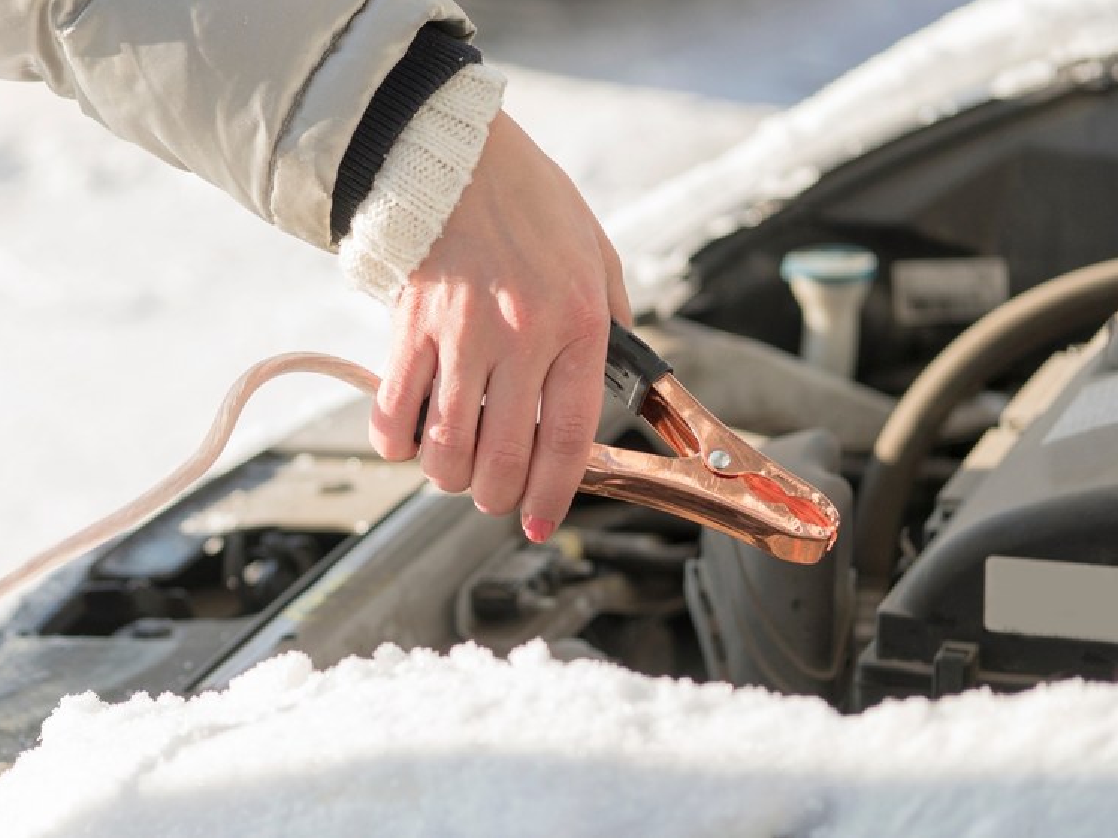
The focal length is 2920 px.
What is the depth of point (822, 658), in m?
1.315
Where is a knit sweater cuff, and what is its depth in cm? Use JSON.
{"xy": [420, 182], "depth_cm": 92.4}
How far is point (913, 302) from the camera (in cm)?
175.0
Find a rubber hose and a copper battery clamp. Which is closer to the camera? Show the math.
Rubber hose: at (967, 380), depth: about 150.6 cm
Copper battery clamp: at (703, 466), depth: about 104.3 cm
Compare the depths: 104.3 < 150.6
Closer: copper battery clamp
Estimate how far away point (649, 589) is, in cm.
149.9
